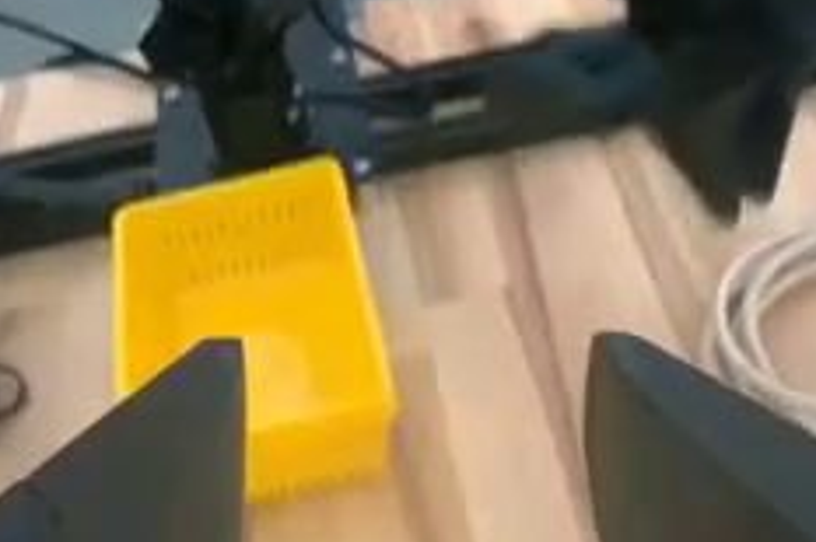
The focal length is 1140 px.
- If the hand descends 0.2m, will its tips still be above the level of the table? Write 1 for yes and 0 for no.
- 1.
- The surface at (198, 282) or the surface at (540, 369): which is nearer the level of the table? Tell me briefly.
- Of the surface at (198, 282) and the surface at (540, 369), the surface at (540, 369) is lower.
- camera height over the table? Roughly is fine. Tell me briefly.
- The camera is 0.43m above the table.
